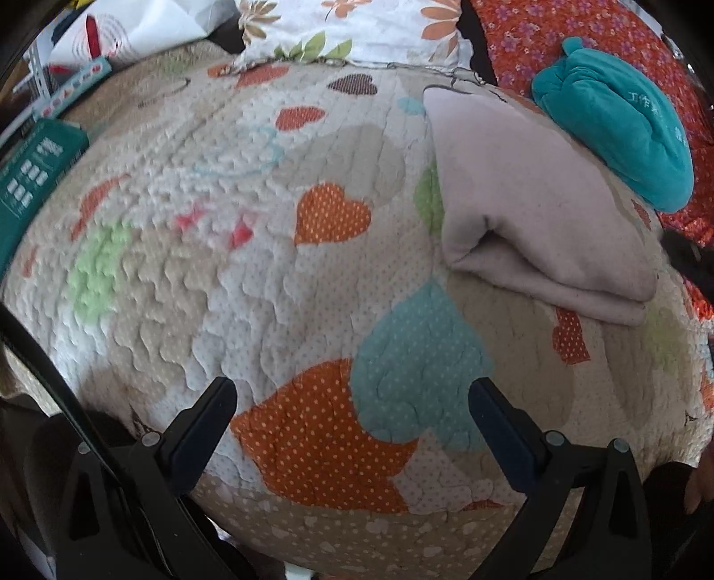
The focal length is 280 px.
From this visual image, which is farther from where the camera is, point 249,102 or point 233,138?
point 249,102

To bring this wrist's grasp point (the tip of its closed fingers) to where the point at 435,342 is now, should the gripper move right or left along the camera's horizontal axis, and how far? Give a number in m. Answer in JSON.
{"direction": "right", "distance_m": 0.046}

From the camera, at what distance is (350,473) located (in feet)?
0.391

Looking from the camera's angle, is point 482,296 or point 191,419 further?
point 482,296

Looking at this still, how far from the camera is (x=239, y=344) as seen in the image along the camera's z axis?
14.0 centimetres

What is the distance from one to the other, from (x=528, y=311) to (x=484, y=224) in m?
0.068

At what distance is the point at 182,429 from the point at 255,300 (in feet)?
0.309

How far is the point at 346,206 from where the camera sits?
189 millimetres

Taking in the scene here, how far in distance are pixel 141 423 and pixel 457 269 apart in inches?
8.56

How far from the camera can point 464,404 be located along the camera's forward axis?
13.1 cm

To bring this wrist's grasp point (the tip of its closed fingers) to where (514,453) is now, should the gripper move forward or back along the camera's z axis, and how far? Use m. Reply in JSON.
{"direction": "back", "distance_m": 0.066}

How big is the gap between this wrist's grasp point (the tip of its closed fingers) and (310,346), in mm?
27

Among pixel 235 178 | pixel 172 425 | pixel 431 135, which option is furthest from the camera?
pixel 431 135

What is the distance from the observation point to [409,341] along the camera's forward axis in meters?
0.145

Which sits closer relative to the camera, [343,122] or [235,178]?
[235,178]

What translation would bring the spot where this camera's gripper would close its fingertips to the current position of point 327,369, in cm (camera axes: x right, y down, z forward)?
(-1.3, 0.1, 0.7)

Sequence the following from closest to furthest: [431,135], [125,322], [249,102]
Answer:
[125,322] → [431,135] → [249,102]

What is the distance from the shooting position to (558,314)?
15.4cm

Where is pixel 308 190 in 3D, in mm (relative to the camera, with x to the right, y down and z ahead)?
(-34, -83, 196)

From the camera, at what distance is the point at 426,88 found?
0.910ft

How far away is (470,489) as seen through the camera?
0.372 feet

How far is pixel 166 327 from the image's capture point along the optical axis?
0.458 feet

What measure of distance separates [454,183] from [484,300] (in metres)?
0.074

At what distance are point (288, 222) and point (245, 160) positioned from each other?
4.01 inches

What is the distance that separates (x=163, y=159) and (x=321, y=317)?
0.257 meters

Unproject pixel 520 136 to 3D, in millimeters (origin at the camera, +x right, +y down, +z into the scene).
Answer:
(153, -149, 182)

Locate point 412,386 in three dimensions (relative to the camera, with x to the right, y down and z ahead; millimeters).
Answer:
(31, 45, 135)
